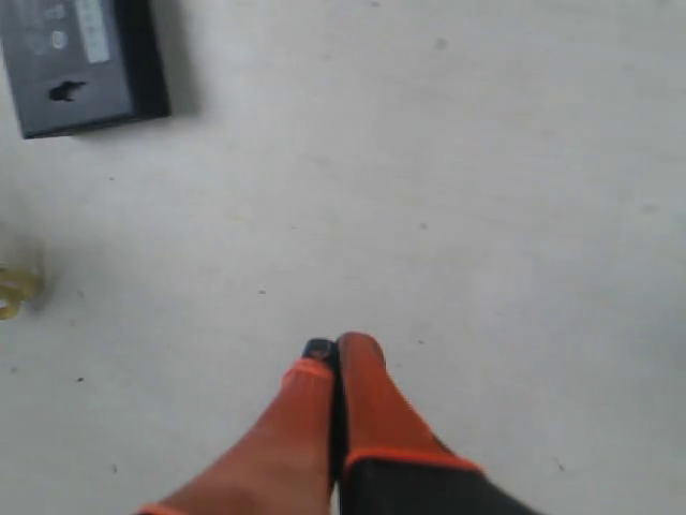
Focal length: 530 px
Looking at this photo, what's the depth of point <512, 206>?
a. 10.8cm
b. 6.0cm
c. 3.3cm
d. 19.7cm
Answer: d. 19.7cm
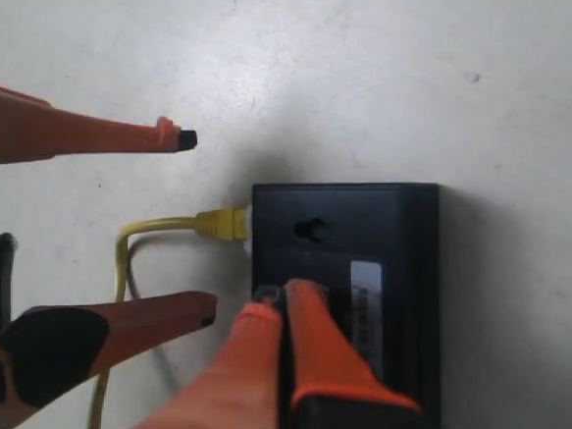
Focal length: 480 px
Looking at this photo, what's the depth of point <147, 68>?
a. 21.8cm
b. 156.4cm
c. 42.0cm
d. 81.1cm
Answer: a. 21.8cm
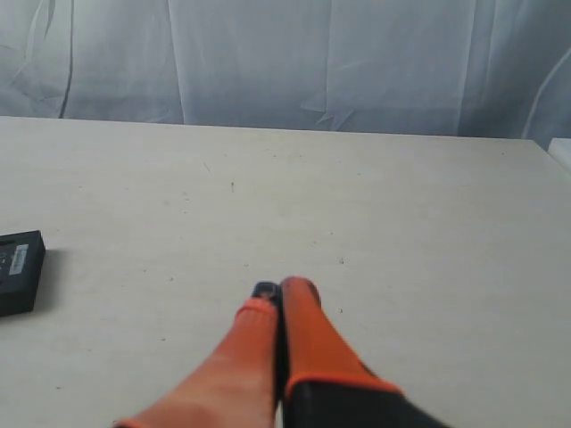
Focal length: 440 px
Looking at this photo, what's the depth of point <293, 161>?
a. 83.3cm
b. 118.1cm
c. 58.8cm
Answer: c. 58.8cm
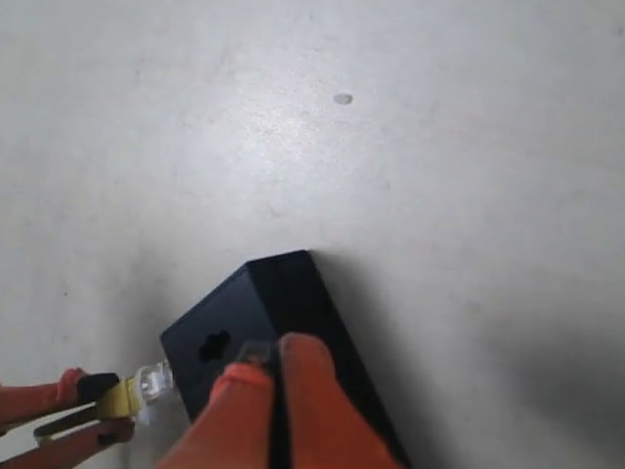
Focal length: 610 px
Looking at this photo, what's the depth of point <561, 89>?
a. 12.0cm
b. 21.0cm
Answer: a. 12.0cm
